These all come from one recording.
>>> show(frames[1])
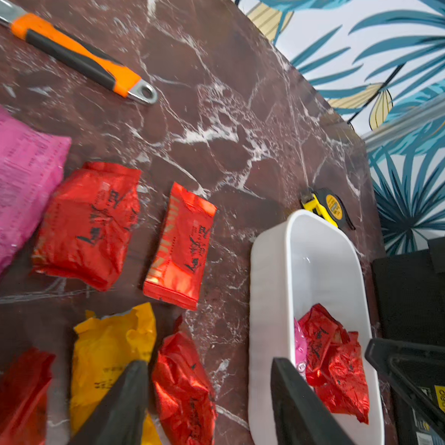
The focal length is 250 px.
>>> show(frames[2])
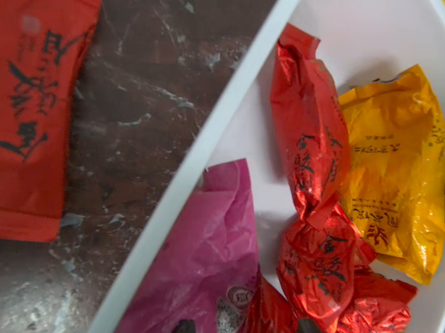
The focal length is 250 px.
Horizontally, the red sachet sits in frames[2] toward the right.
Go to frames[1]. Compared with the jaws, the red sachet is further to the left in the image.
